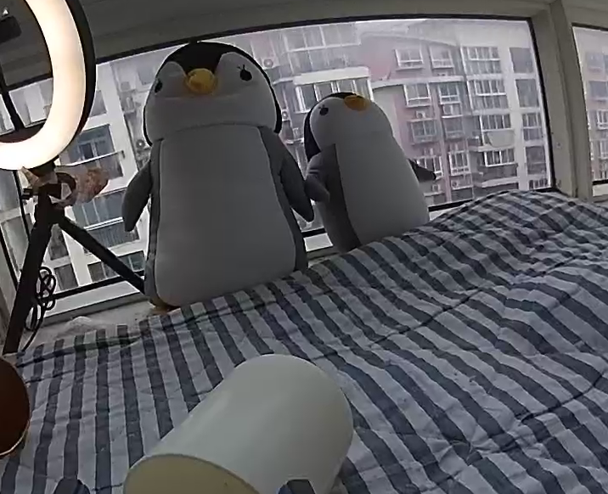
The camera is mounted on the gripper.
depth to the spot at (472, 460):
9.2 in.
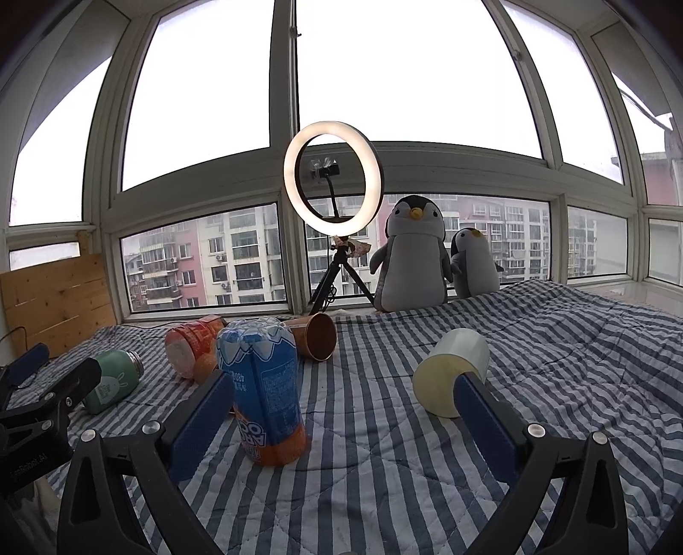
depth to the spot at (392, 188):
24.4 in.
